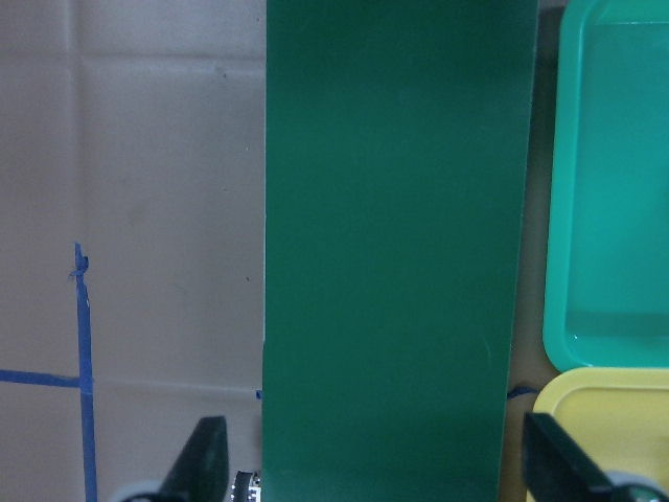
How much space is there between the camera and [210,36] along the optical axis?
1.113 ft

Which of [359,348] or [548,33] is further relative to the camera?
[548,33]

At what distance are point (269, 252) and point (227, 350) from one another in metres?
0.124

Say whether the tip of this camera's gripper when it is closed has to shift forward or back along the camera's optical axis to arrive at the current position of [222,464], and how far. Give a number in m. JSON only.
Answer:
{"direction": "back", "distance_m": 0.021}

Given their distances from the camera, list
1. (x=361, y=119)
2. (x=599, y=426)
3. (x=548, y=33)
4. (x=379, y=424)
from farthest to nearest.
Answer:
(x=599, y=426) > (x=548, y=33) > (x=379, y=424) > (x=361, y=119)

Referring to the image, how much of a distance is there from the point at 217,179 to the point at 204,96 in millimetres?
59

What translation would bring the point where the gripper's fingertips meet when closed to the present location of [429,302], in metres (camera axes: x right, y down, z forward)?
(0.041, -0.028, 0.125)

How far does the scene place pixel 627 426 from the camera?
1.166ft

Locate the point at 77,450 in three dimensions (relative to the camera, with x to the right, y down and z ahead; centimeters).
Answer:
(-21.5, 16.6, 39.3)

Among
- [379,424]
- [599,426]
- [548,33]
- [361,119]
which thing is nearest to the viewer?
[361,119]

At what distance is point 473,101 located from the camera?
0.872 ft

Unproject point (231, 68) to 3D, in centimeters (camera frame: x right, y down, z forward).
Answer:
(-7.7, -12.7, 34.1)

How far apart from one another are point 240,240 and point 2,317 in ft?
0.674

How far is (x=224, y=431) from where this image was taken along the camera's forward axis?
0.465 feet

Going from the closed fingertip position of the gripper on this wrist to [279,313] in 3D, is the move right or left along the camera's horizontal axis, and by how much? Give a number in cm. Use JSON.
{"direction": "left", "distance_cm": 4.8}

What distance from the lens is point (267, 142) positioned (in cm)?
27.6

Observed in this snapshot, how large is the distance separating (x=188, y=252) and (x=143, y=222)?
41 millimetres

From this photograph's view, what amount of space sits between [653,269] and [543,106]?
5.48 inches

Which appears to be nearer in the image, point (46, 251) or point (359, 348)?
point (359, 348)

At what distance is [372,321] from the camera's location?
0.945 feet

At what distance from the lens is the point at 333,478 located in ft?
0.996

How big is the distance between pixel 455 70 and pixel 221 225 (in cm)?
19.5

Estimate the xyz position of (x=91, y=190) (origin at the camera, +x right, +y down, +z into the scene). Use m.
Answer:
(-0.187, -0.043, 0.362)

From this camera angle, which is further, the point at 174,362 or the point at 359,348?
the point at 174,362

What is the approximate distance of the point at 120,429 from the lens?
38.8 cm

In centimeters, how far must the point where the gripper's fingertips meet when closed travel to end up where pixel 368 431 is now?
14.8

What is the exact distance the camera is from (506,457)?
36.9 cm
